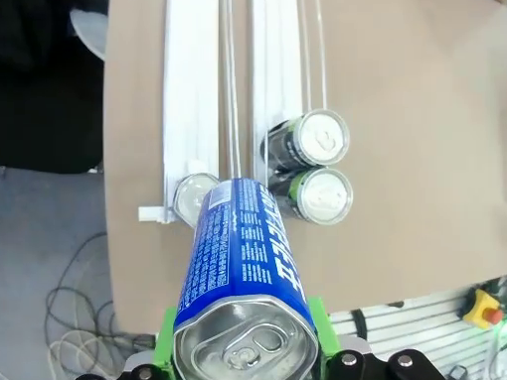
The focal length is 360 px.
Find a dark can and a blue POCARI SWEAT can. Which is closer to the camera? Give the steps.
Dark can: at (312, 139), depth ≈ 33.1 cm
Blue POCARI SWEAT can: at (246, 341), depth ≈ 11.2 cm
Depths: 11.2 < 33.1
Closer: blue POCARI SWEAT can
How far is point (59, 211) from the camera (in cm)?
127.8
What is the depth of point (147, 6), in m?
0.430
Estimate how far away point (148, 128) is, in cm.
44.4
